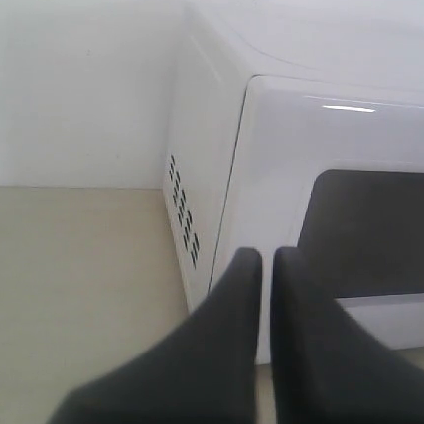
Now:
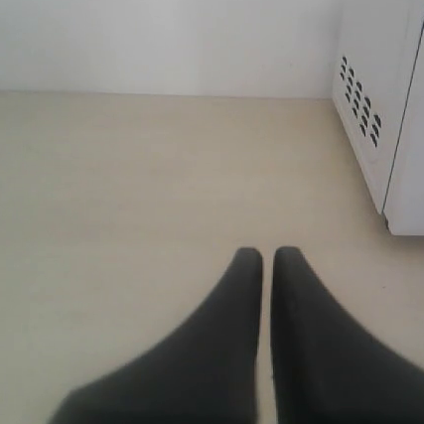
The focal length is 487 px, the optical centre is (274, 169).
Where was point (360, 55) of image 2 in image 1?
[187, 160]
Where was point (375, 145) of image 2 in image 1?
[194, 267]
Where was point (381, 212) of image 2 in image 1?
hidden
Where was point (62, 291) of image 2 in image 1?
out of view
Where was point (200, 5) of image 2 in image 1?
[9, 92]
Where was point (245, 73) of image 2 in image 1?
[66, 163]
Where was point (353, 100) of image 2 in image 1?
[178, 206]
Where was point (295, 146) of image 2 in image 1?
[118, 248]
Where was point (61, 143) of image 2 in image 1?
out of view
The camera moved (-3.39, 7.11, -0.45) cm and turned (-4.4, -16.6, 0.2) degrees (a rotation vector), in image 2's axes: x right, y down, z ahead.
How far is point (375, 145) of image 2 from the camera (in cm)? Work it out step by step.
Match in image 1: (194, 267)
Lens distortion: small
With the camera's turn undone = (194, 267) rotated by (4.4, 16.6, -0.2) degrees = (337, 228)
Disparity in y = 228 − 145 = 83 px
Pixels from centre = 228 − 169 = 59 px
Depth = (focal length × move down − pixels from centre × move ahead) / disparity = (487 × 7.11 − 59 × (-0.45)) / 83 = (3462.57 − (-26.55)) / 83 = 3489.12 / 83 = 42.0 cm
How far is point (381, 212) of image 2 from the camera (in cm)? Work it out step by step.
Match in image 1: hidden, so can't triangulate
Estimated depth ≈ 41.3 cm
